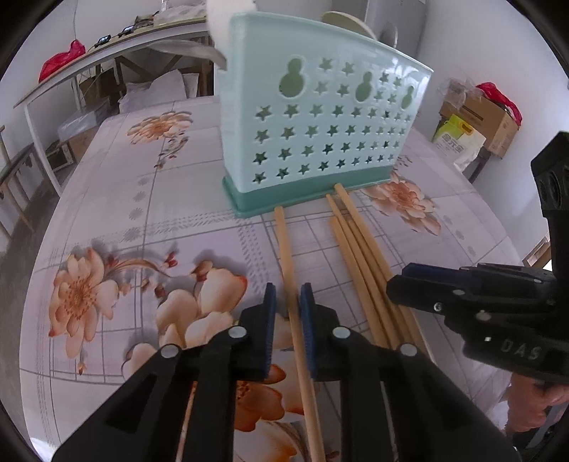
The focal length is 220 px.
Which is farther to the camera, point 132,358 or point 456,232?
point 456,232

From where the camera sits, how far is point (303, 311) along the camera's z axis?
0.320 ft

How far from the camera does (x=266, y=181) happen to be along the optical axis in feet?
0.489

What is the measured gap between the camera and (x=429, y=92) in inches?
45.40

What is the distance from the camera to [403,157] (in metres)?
0.281

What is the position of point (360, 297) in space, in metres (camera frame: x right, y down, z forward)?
(0.048, 0.037, 0.130)

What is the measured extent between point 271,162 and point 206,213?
66mm

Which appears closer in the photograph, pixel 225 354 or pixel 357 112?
pixel 225 354

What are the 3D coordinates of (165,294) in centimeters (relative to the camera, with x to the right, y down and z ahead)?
(-7.3, 3.4, 11.8)

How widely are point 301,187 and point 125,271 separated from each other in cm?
14.6

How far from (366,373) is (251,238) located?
0.383ft

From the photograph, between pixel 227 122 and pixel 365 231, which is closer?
pixel 227 122

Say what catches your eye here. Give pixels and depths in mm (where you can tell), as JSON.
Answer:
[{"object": "mint-green utensil holder", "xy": [320, 117], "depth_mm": 125}, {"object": "tablecloth", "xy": [142, 213], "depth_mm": 156}, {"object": "spoon bowl", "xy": [192, 50]}, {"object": "single chopstick", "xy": [288, 263], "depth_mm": 136}]

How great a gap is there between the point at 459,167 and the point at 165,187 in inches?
48.45

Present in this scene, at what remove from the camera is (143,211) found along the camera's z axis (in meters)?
0.157

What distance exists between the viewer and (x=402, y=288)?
11.2 cm

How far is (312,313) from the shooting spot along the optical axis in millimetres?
90

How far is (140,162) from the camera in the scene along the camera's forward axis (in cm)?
20.3
